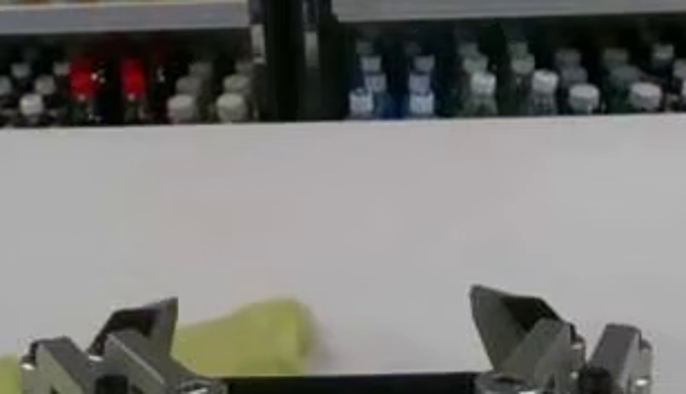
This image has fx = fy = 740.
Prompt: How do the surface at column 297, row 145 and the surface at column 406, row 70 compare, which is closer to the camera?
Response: The surface at column 297, row 145, I think.

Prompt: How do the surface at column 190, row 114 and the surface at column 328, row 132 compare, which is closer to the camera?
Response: The surface at column 328, row 132, I think.

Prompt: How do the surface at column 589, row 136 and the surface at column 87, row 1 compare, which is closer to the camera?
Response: The surface at column 589, row 136, I think.

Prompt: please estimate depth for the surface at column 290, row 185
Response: It's 403 mm away.

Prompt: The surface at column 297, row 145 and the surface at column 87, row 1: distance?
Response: roughly 639 mm

